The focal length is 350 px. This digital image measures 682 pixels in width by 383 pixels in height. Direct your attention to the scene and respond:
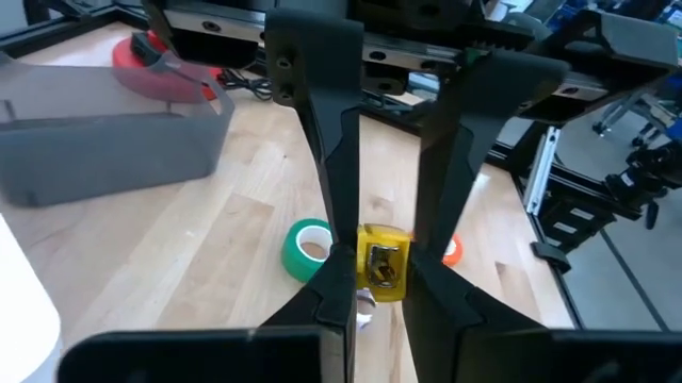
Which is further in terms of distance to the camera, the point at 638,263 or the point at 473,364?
the point at 638,263

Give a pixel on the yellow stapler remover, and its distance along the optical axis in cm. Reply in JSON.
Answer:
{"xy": [384, 261], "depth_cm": 9.9}

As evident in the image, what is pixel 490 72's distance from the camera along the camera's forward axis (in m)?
0.110

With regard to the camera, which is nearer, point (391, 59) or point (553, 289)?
point (391, 59)

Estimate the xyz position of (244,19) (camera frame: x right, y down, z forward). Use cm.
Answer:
(-3.5, -6.2, 12.1)

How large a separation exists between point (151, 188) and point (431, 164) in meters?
0.304

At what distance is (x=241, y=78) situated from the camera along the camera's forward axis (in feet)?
1.674

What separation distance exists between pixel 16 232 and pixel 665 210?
14.032 ft

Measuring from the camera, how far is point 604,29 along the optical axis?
11.2cm

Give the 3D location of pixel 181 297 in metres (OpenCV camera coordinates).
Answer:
(-0.128, 0.081, 0.271)

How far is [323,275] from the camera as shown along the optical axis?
0.267 feet

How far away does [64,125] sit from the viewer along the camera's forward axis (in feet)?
1.165

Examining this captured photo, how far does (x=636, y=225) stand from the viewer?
8.872ft

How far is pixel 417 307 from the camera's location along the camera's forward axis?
0.081m

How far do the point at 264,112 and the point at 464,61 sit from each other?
418 mm

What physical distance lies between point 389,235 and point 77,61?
0.526 meters

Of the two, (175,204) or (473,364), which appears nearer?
(473,364)

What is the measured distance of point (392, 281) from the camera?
9.9cm
